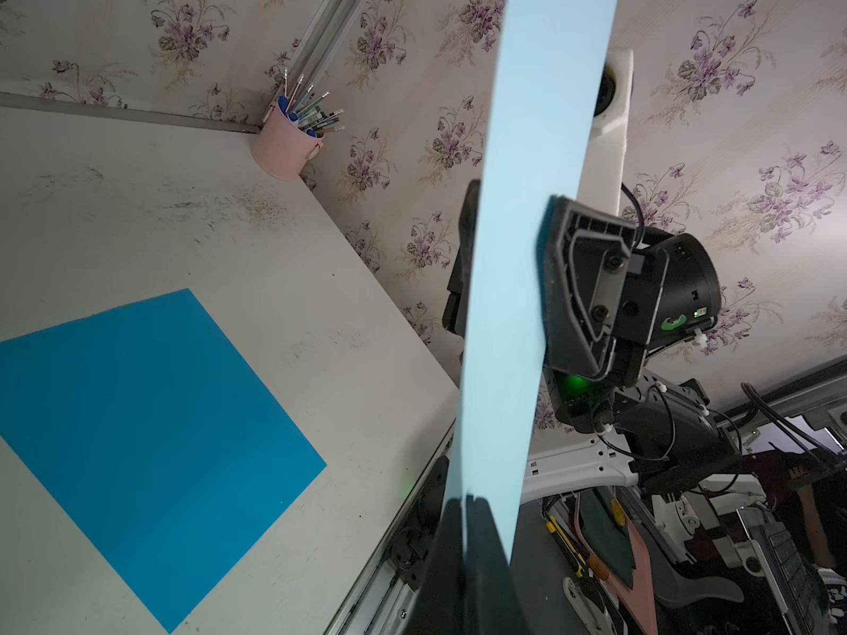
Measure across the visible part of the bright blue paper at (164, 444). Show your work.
Actual size ≈ 29.8 cm
Edge pixels: (61, 324), (251, 546)
Size in pixels = √((251 - 61)² + (546 - 324)²) = 292 px
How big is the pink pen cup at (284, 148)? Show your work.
Actual size ≈ 11.1 cm
Edge pixels: (268, 173), (297, 128)
Size in pixels = √((297 - 268)² + (173 - 128)²) = 54 px
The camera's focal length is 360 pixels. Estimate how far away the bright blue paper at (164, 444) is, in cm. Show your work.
Distance = focal length · actual size / size in pixels = 360 · 29.8 / 292 = 36.7 cm
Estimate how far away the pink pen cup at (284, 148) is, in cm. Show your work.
Distance = focal length · actual size / size in pixels = 360 · 11.1 / 54 = 74.0 cm
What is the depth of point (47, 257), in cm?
39.4
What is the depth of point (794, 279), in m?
0.590
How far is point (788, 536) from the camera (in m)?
0.657
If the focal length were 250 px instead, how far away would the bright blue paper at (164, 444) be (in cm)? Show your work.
Distance = focal length · actual size / size in pixels = 250 · 29.8 / 292 = 25.5 cm
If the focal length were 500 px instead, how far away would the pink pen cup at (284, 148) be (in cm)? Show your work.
Distance = focal length · actual size / size in pixels = 500 · 11.1 / 54 = 102.8 cm
